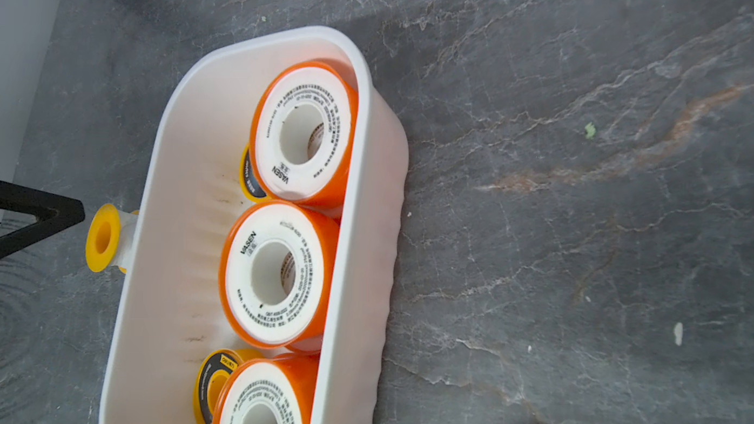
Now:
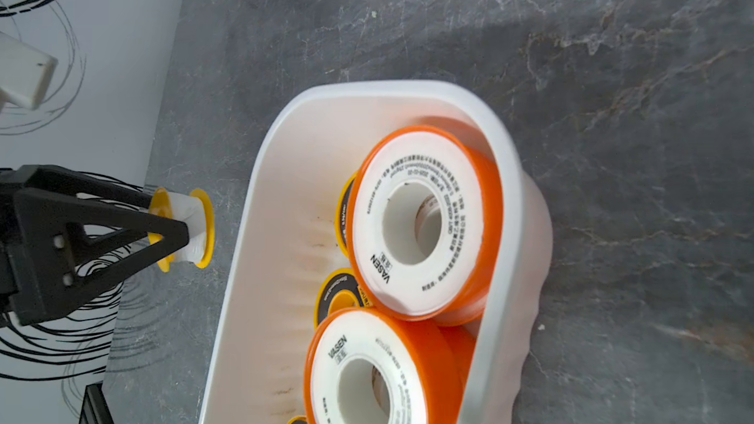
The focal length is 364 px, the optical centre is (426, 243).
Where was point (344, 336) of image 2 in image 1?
[253, 232]
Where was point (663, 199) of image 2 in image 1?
[472, 109]
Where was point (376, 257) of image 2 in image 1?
[276, 167]
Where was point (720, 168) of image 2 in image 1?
[498, 85]
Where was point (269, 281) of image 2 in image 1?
[177, 229]
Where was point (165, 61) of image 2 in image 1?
[31, 86]
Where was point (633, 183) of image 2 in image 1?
[454, 104]
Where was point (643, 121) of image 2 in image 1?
[456, 65]
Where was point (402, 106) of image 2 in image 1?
[288, 52]
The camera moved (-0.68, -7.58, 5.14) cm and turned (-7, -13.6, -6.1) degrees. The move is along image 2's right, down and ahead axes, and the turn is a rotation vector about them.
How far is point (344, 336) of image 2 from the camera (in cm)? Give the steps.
Same point in image 1: (253, 232)
Lens distortion: small
Without the rotation = (253, 232) rotated by (7, 13.6, 6.1) degrees = (352, 177)
Shift in y = 177 − 336 = -159 px
Pixels from centre = 177 − 243 = -66 px
Depth = (focal length × move down − pixels from centre × move ahead) / shift = (364 × (-7.58) − (-66) × 5.14) / (-159) = (-2759.12 − (-339.24)) / (-159) = -2419.88 / (-159) = 15.2 cm
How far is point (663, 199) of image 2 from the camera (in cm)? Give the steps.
Same point in image 1: (472, 109)
Lens distortion: small, but non-square pixels can throw off triangulation
Estimated depth ≈ 13.8 cm
